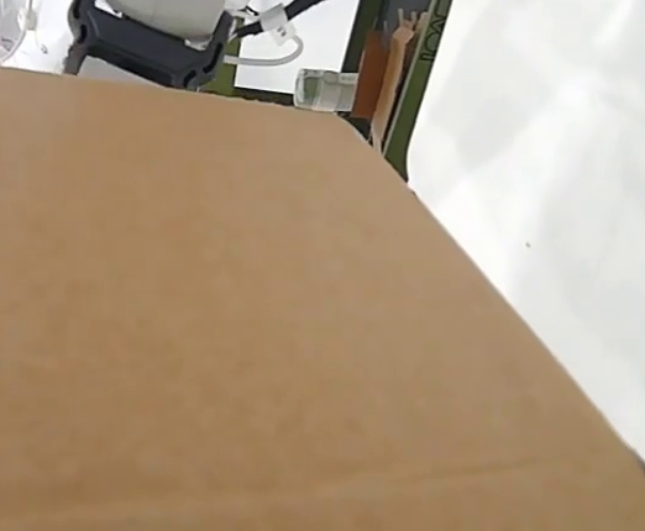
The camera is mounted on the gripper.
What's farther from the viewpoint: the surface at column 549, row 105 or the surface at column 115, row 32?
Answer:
surface at column 549, row 105
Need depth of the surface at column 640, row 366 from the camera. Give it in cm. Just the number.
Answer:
31.3
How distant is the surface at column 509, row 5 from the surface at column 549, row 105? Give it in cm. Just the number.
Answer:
8.9
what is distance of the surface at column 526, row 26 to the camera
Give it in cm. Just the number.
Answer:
39.0
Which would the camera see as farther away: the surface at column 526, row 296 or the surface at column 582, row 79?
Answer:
surface at column 526, row 296
